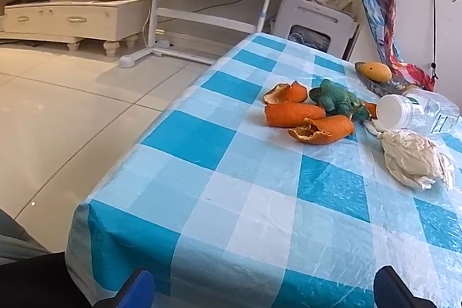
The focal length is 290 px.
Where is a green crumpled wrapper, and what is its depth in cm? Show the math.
Position in the image: (334, 97)
Edges: (316, 86), (363, 121)
Size in pixels = sqrt((363 - 316)^2 + (121 - 86)^2) = 59 px
Actual size: about 6.4 cm
Depth = focal length * actual size / size in pixels = 290 * 6.4 / 59 = 31.5 cm
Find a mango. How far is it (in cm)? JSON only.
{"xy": [375, 71], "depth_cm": 44.2}
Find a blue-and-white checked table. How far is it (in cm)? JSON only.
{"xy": [264, 223], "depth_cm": 16.0}
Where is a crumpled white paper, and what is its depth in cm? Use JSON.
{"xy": [416, 158], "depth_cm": 23.3}
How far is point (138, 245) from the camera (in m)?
0.134
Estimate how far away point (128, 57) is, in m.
1.196
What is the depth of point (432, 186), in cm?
25.4
